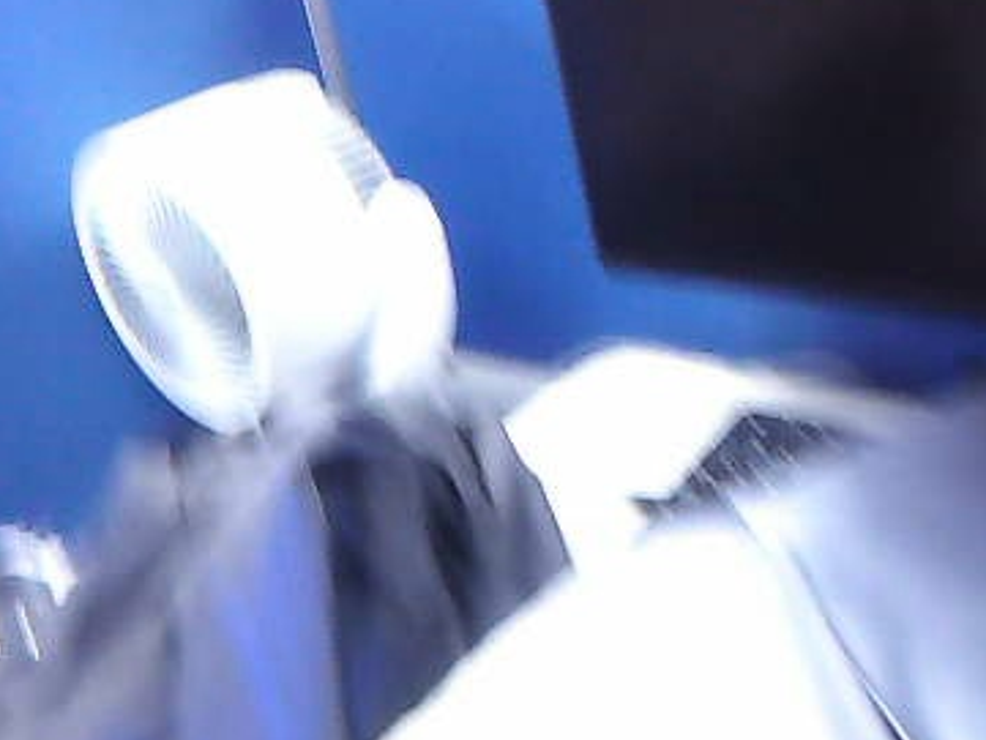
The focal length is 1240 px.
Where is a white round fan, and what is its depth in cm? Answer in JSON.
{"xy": [266, 266], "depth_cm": 75.0}
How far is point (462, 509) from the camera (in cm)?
59.5
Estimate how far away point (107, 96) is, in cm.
86.3
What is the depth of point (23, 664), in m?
0.71
